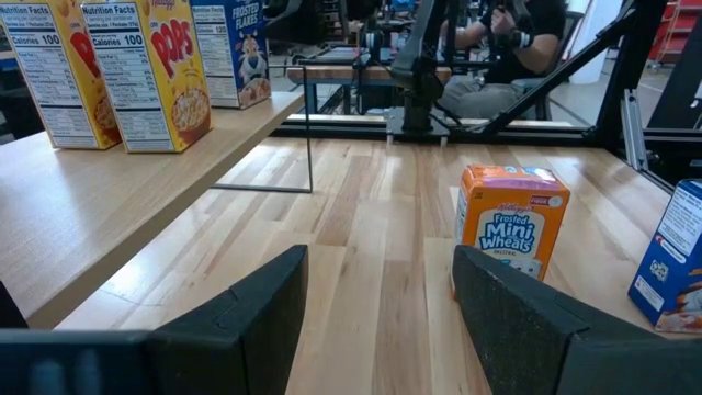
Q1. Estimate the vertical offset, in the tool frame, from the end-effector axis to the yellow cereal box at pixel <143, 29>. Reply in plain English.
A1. Target offset 0.082 m up.

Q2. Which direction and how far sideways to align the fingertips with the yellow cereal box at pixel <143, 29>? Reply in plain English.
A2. Estimate: 0.146 m to the left.

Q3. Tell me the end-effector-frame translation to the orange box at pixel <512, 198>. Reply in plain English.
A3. Using the gripper's own axes, the move from the fingertips to the orange box at pixel <512, 198> is 0.114 m to the right, 0.037 m down and 0.165 m forward.

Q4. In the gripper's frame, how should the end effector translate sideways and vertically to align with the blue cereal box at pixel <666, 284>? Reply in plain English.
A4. Shift 0.244 m to the right and 0.107 m down.

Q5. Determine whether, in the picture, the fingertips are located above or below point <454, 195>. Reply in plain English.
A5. The fingertips appear below point <454, 195> in the picture.

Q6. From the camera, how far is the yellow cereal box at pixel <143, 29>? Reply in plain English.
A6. I'd estimate 0.226 m.

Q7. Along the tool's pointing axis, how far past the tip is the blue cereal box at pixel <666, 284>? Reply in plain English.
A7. Looks like 0.150 m.

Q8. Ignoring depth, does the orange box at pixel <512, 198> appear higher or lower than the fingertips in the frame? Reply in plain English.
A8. The orange box at pixel <512, 198> is higher in the frame.

